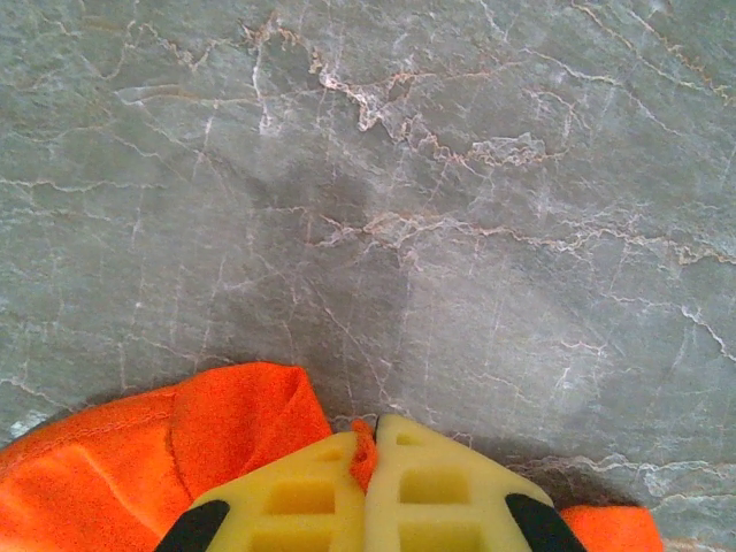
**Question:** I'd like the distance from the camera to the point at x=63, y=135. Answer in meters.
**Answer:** 0.109 metres

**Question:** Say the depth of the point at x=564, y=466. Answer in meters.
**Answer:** 0.139 metres

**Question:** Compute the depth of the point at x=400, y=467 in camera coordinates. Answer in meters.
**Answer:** 0.072 metres

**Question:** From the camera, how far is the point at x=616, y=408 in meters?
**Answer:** 0.138 metres

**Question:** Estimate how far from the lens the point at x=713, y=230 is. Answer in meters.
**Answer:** 0.132 metres

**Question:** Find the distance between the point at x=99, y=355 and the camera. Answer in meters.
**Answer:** 0.118 metres

